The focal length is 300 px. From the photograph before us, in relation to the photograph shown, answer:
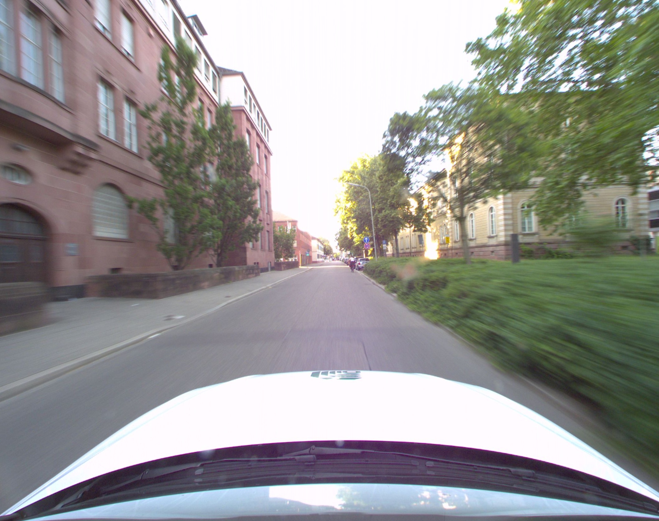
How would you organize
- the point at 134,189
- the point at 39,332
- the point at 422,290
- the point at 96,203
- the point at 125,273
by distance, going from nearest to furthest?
the point at 39,332 → the point at 422,290 → the point at 96,203 → the point at 125,273 → the point at 134,189

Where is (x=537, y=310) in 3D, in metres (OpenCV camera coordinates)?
(2.67, 0.63, 3.89)

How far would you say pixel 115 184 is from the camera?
1375cm

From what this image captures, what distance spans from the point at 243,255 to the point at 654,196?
53007 mm

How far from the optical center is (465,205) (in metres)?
15.3

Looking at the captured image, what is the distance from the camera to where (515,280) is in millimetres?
5189

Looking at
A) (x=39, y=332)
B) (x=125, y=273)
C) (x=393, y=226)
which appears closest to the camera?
(x=39, y=332)

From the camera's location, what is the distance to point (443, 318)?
255 inches

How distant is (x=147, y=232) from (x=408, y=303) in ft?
45.6

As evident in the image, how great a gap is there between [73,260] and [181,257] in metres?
4.85

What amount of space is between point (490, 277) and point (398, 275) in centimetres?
843

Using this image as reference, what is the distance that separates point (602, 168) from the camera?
18.4 meters

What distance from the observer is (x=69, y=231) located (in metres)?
11.4

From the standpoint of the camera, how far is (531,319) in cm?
358

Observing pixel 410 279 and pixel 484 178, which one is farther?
pixel 484 178

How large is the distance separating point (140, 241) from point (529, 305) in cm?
1659

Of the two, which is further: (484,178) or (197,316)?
(484,178)

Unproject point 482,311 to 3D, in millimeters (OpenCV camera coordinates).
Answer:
(2461, 805, 4884)

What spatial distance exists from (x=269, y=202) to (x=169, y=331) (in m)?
31.0

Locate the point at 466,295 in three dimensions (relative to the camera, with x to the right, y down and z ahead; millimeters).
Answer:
(2716, 676, 6020)

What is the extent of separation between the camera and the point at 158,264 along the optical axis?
16816 mm

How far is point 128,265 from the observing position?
14420 mm

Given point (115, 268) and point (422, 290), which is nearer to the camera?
point (422, 290)
